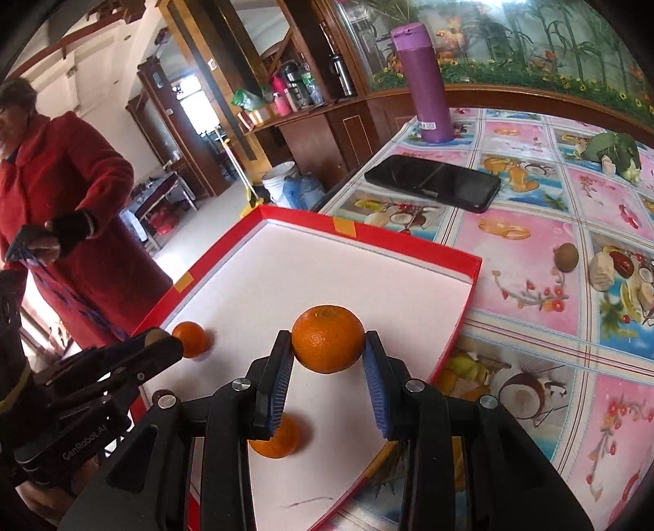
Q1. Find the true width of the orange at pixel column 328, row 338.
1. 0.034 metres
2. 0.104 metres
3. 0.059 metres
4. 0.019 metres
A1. 1

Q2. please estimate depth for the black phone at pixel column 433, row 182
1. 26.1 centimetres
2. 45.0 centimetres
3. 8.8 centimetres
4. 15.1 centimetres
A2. 1

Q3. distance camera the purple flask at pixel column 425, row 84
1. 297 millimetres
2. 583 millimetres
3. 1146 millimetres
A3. 1

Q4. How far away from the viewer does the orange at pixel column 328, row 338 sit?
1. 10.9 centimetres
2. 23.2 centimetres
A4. 1

